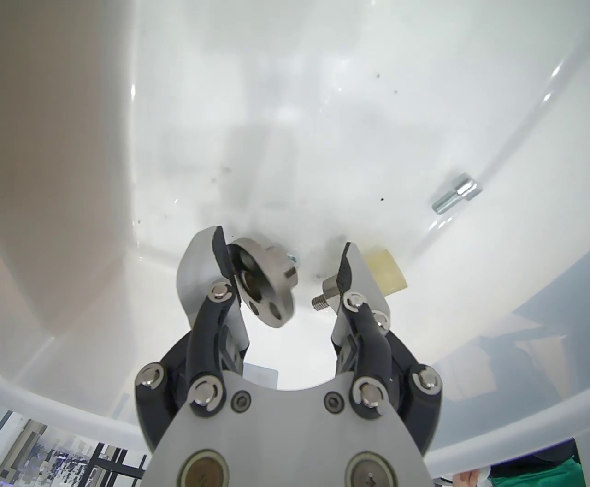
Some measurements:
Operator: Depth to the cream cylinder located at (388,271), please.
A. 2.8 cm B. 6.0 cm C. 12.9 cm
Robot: C
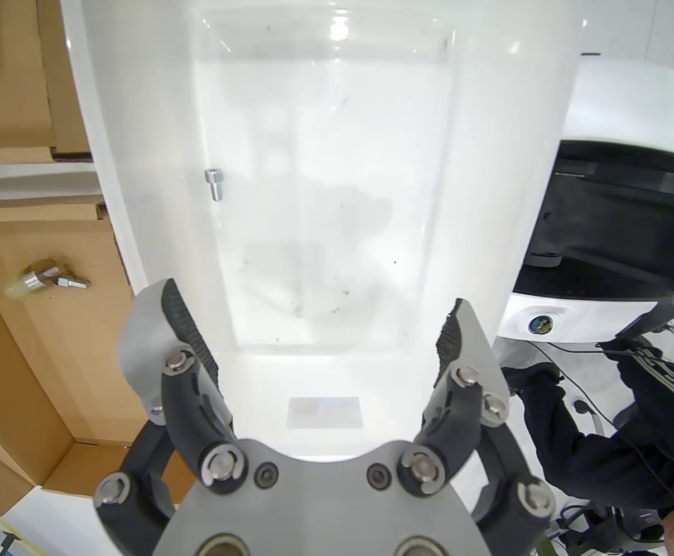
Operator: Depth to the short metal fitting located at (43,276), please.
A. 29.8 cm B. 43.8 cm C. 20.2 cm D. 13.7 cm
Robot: C
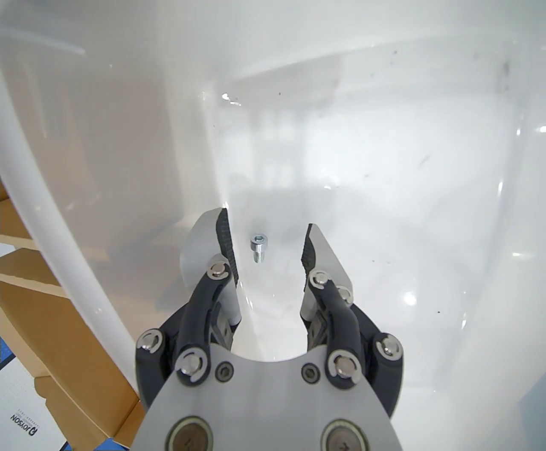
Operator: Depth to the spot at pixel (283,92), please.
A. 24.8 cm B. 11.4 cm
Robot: B
